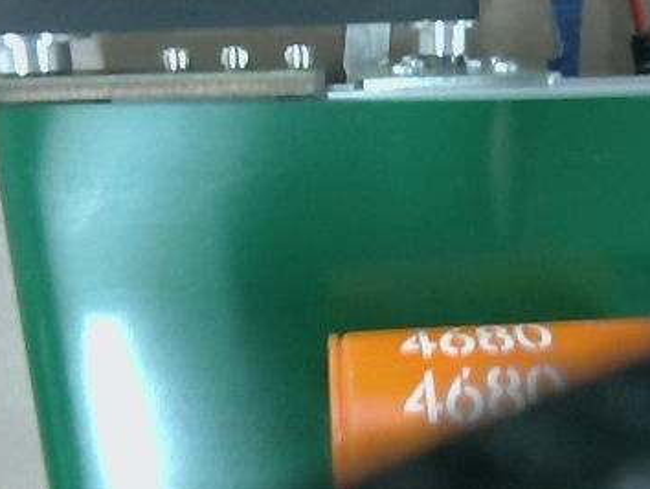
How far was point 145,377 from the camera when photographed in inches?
9.32

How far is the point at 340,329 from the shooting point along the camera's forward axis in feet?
0.754

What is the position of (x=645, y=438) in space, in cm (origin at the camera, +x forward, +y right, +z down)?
(14.4, 5.5, 3.4)

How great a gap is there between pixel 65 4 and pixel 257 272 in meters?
0.092

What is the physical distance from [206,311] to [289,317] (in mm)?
22

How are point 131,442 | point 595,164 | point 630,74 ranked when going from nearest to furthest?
point 595,164 → point 131,442 → point 630,74

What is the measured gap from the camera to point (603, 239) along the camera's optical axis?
22.1 cm

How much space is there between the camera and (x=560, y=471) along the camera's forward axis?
138mm

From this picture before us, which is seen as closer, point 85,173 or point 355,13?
point 85,173

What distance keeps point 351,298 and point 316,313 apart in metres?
0.010

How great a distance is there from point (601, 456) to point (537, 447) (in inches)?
0.44

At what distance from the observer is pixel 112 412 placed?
0.789 feet

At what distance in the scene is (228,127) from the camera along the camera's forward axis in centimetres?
21.7

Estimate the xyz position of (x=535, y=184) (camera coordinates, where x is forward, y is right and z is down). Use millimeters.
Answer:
(217, 54, -15)

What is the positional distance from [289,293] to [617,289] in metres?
0.088

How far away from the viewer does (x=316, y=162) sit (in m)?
0.218

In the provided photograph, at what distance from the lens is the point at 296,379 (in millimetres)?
235

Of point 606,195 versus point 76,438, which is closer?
point 606,195

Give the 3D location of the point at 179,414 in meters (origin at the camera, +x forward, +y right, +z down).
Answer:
(0.240, -0.040, 0.046)

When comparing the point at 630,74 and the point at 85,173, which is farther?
the point at 630,74

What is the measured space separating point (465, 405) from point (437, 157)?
2.46 inches

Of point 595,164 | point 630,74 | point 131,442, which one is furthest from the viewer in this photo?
point 630,74

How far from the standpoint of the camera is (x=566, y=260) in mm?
223
